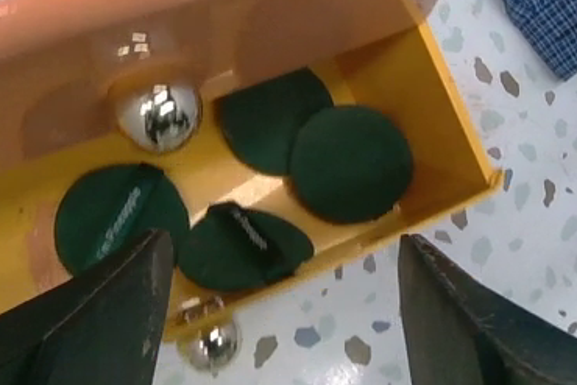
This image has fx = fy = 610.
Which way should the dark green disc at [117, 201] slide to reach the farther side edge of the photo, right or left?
Right
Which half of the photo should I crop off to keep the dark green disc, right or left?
Right
